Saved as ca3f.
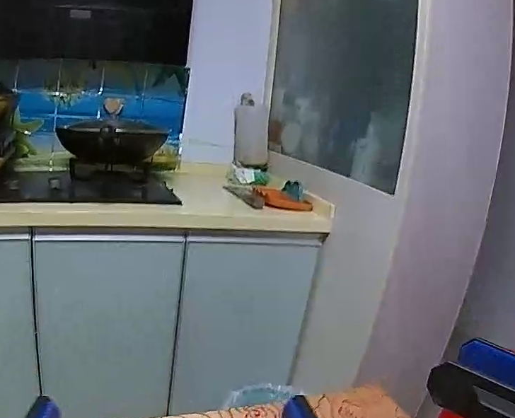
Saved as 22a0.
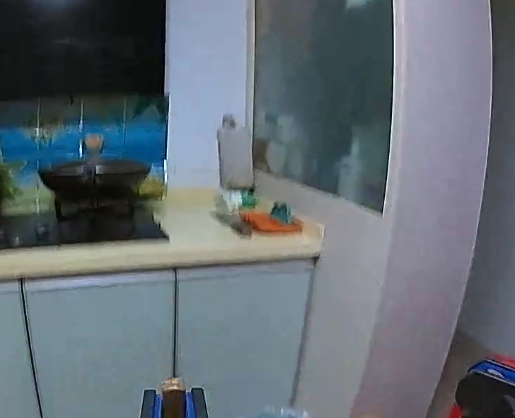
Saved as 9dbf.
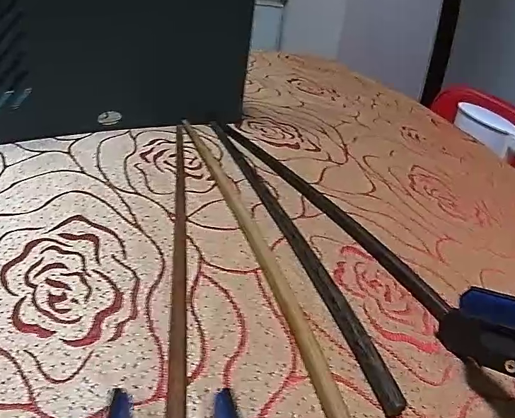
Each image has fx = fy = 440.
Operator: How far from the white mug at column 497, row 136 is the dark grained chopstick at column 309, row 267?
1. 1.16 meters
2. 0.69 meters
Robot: 2
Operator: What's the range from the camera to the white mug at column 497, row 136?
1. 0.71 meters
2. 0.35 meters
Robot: 1
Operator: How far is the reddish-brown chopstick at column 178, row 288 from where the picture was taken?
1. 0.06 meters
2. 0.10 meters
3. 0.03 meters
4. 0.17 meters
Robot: 4
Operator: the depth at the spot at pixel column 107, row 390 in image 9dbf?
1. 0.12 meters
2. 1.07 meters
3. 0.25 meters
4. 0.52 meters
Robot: 1
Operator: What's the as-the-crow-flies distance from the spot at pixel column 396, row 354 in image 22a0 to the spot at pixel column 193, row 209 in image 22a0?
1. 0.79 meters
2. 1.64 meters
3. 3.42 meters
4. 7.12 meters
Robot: 1
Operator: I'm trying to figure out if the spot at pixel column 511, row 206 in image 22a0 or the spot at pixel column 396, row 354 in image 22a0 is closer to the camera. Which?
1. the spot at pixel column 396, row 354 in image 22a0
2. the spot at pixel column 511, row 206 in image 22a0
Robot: 1
